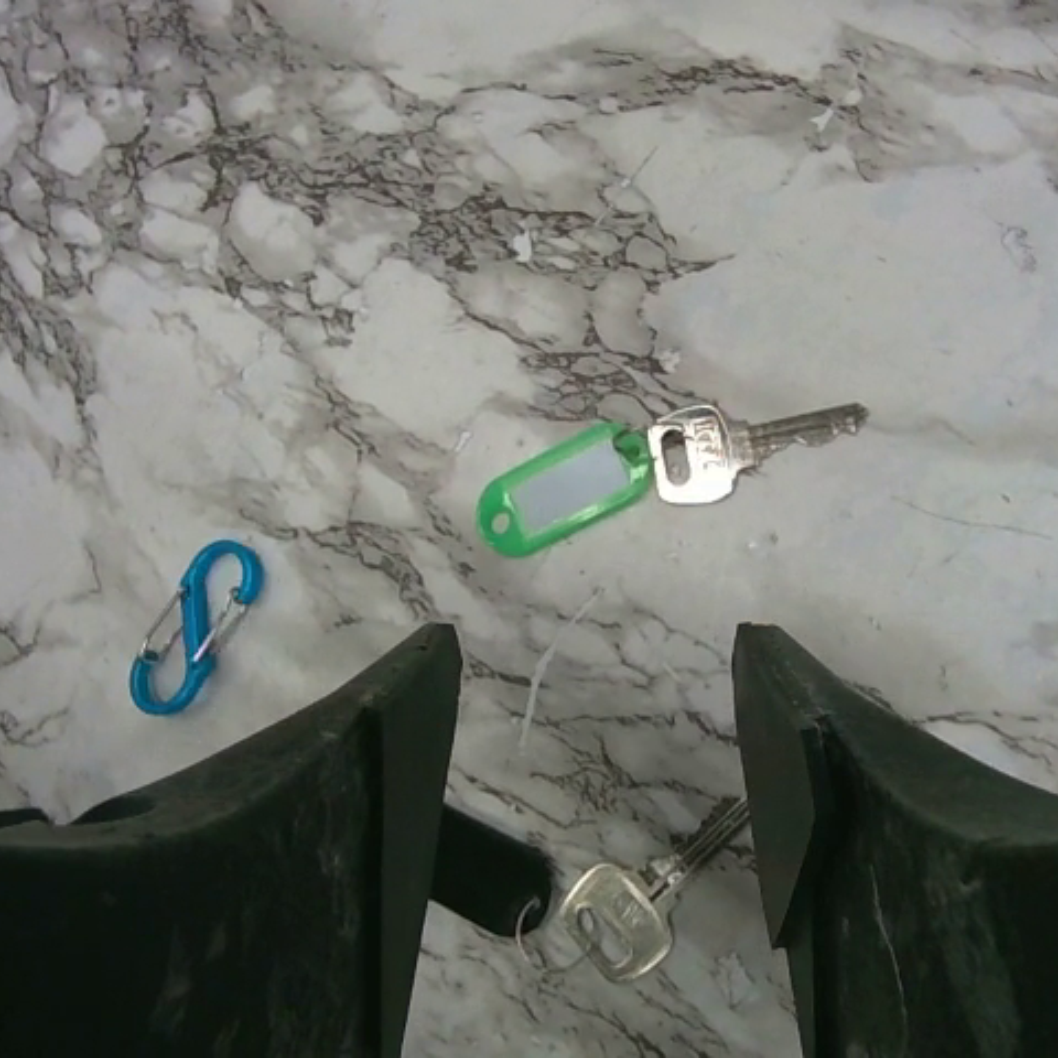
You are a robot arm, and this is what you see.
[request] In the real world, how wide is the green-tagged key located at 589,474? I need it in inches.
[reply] The green-tagged key located at 589,474: about 0.9 inches.
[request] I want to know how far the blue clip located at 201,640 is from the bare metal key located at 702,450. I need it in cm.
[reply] My estimate is 14.7 centimetres.
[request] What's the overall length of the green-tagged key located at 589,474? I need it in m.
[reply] I'd put the green-tagged key located at 589,474 at 0.049 metres.
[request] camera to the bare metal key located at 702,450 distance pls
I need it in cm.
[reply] It's 21.5 centimetres away.
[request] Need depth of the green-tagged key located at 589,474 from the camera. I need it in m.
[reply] 0.220 metres, roughly.
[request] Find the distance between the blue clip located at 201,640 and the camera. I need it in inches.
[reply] The camera is 9.4 inches from the blue clip located at 201,640.
